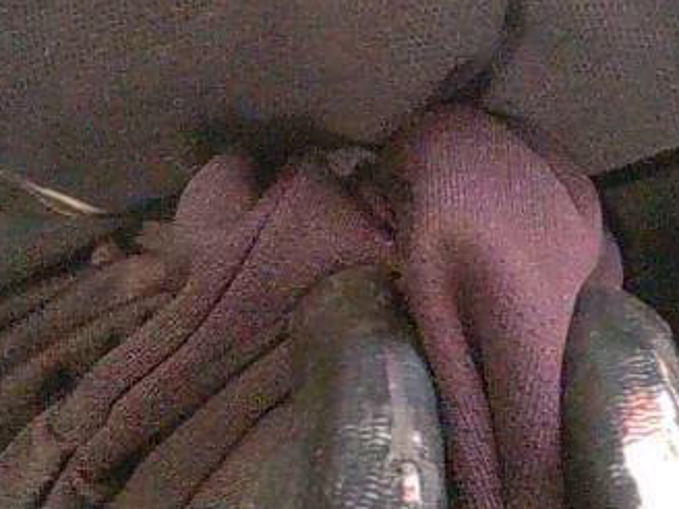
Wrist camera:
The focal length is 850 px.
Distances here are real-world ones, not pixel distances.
Measured point to point, the spot at pixel x=497, y=234 and the spot at pixel x=557, y=381 are 1.9 centimetres apart.
Relative to the camera, the spot at pixel x=497, y=234 sits at a depth of 8.7 centimetres.
The depth of the spot at pixel x=326, y=121 is 10.9 centimetres.
The camera's distance to the spot at pixel x=557, y=381 comes out to 7.4 centimetres.
